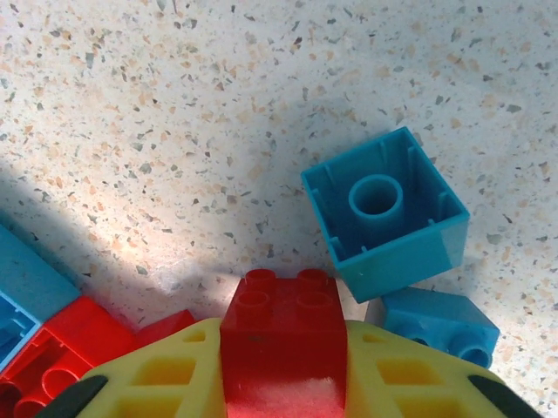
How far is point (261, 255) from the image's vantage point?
0.368ft

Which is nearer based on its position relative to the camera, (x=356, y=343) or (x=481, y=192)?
(x=356, y=343)

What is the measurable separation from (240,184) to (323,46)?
0.047 metres

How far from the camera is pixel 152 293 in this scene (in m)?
0.118

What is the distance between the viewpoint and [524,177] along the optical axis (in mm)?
101

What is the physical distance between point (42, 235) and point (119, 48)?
6.8 centimetres

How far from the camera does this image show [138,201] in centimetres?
11.1

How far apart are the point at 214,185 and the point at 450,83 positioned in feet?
0.249

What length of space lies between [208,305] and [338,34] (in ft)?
0.311

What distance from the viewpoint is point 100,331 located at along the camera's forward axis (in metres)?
0.104

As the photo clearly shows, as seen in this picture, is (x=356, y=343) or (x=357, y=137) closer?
(x=356, y=343)

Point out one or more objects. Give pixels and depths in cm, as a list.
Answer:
- red brick (279, 322): 8.0 cm

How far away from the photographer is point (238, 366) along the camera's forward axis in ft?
0.236

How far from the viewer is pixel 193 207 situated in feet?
0.361

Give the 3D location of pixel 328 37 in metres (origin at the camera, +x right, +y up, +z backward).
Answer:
(0.014, 0.050, -0.097)

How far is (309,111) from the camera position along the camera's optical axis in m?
0.101

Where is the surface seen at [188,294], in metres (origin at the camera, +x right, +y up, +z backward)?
(-0.031, -0.028, -0.117)
